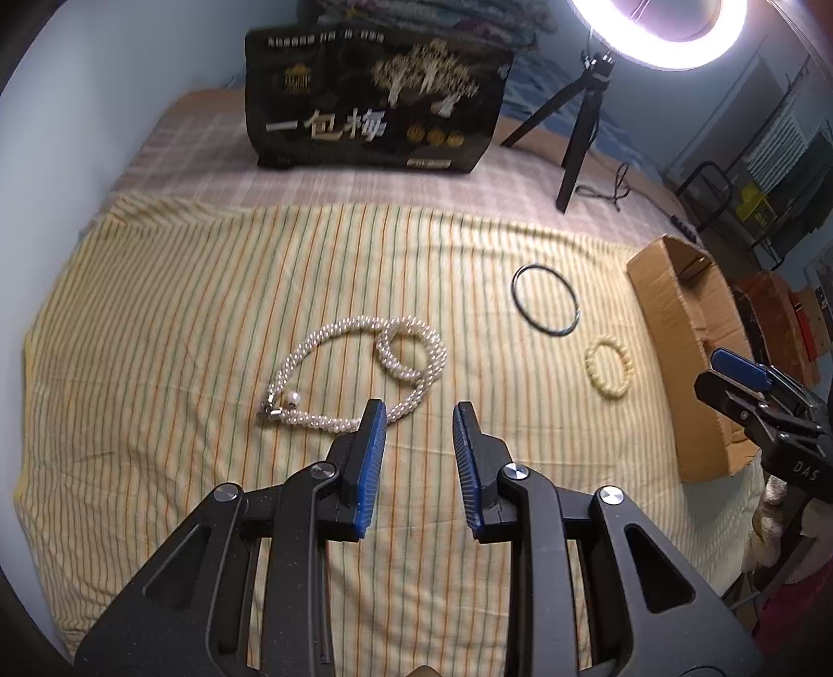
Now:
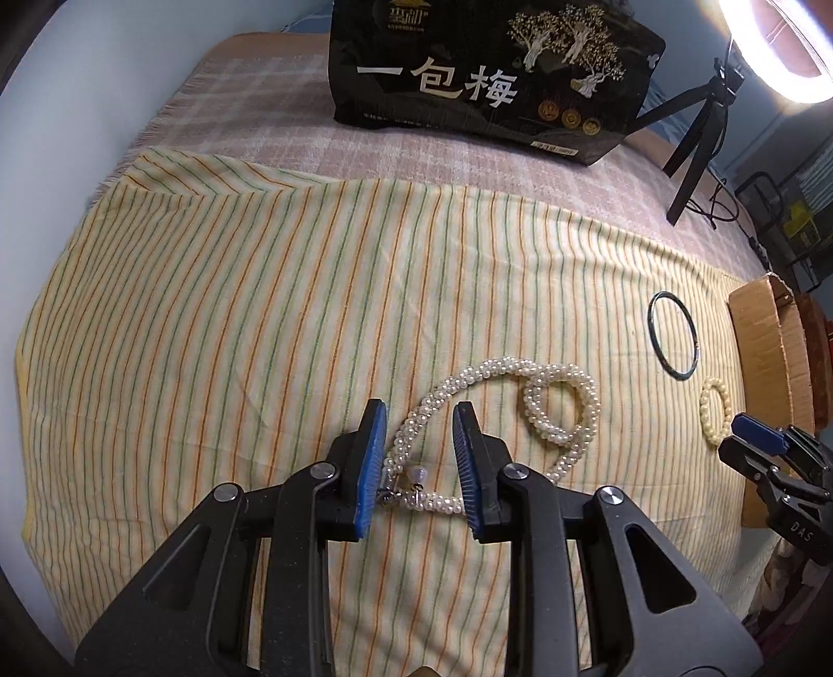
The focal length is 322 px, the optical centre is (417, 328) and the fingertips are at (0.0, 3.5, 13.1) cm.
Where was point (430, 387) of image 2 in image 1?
[303, 339]
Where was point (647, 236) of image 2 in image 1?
[518, 220]
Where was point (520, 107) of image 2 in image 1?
[392, 135]
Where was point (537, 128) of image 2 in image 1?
[408, 150]
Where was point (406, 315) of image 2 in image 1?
[292, 295]
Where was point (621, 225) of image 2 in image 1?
[487, 215]
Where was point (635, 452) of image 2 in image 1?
[500, 396]
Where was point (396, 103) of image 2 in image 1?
[297, 149]
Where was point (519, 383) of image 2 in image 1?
[375, 336]
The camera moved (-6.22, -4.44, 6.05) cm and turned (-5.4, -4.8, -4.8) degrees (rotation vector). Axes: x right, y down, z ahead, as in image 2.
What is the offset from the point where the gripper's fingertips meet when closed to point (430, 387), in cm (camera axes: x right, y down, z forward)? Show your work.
In image 1: (303, 339)
Lens distortion: small
Corrected for the turn = (303, 339) rotated by (5.4, 4.8, 4.8) degrees = (333, 300)
Disparity in x = 333 - 430 = -97 px
Pixels from centre = 333 - 417 = -84 px
Depth = (focal length × move right - pixels from centre × move ahead) / disparity = (322 × (-6.22) - (-84) × 6.05) / (-97) = (-2002.84 - (-508.2)) / (-97) = -1494.64 / (-97) = 15.4 cm
Right of the camera = (x - centre x) × depth / focal length = (430 - 417) × 15.4 / 322 = 0.6 cm
Down from the camera = (y - centre y) × depth / focal length = (387 - 328) × 15.4 / 322 = 2.8 cm
Offset = (right, down, depth) - fingertips = (0.6, 2.8, 15.4) - (0.0, 3.5, 13.1) = (0.6, -0.7, 2.3) cm
Between the fingers? no
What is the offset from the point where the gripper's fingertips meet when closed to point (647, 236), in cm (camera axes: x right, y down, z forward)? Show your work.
In image 1: (518, 220)
Lens distortion: too large to triangulate
Estimated depth ≈ 22.0 cm
Right of the camera ≈ 20.2 cm
Down from the camera ≈ -8.1 cm
Offset = (right, down, depth) - fingertips = (20.2, -8.1, 22.0) - (0.0, 3.5, 13.1) = (20.2, -11.6, 8.9) cm
Between the fingers? no
